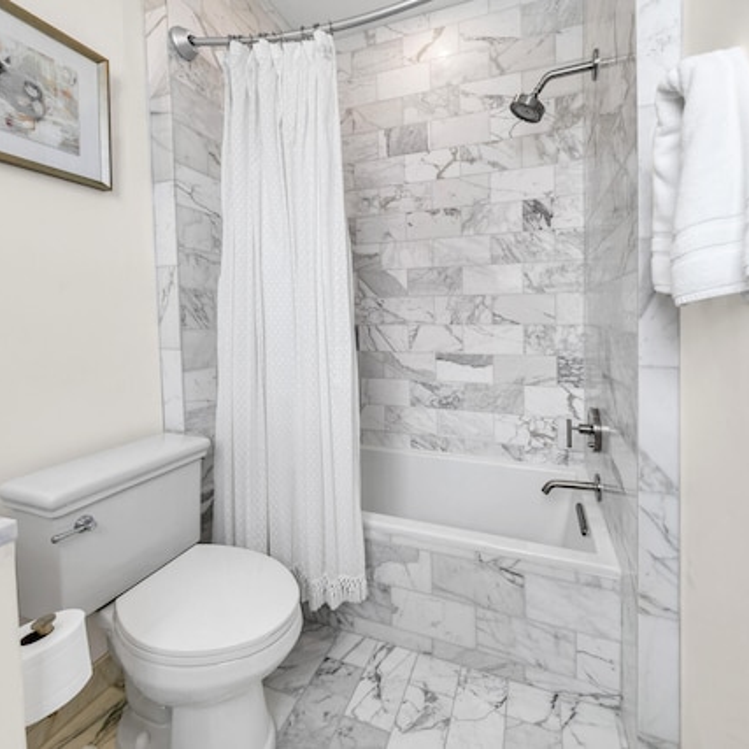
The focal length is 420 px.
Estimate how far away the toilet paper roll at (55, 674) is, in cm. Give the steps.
Opposite edges: (80, 609), (27, 726)
Real size ≈ 19.1 cm
Apparent size = √((80 − 27)² + (726 − 609)²) = 128 px
Distance = focal length × real size ÷ apparent size = 420 × 19.1 ÷ 128 = 62.7 cm
